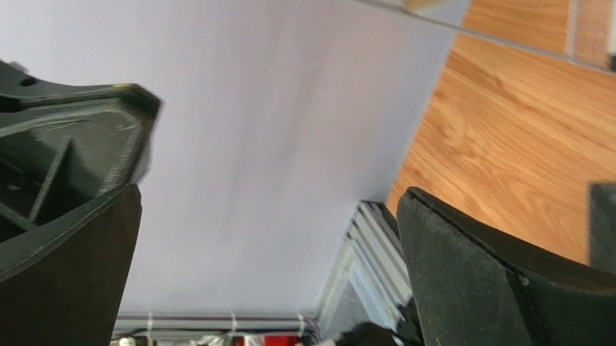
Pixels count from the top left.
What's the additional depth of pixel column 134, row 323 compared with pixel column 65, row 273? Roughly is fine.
28 inches

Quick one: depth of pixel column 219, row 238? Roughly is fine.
31 inches

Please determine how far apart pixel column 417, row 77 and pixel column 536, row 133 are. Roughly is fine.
10 inches

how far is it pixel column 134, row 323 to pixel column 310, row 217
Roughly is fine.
14 inches

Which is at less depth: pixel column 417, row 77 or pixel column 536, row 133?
Pixel column 536, row 133

